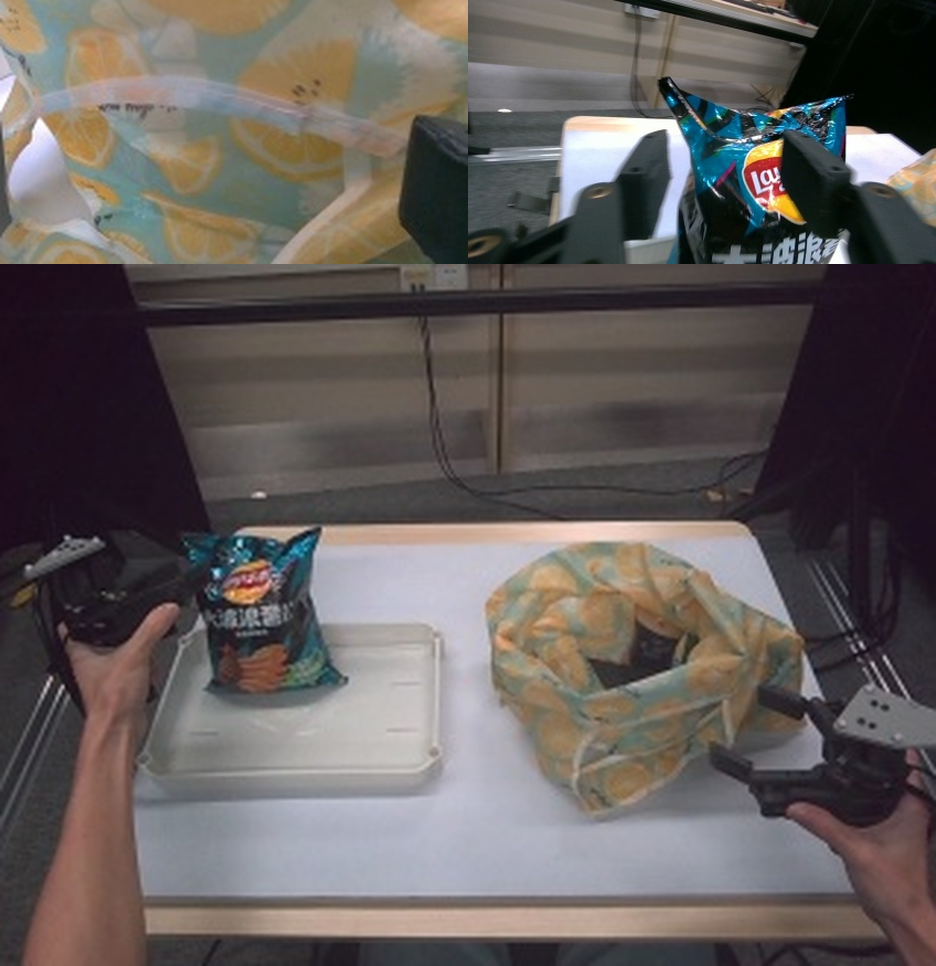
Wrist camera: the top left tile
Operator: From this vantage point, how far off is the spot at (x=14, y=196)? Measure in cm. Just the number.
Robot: 27.9
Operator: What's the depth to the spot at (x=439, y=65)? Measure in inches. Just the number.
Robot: 4.4
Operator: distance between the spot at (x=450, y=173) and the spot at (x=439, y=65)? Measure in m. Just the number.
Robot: 0.031
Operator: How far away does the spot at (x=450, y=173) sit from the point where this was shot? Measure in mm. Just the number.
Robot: 89
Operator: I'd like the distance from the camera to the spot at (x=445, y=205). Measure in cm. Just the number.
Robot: 9.1
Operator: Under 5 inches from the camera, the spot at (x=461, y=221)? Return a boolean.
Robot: True
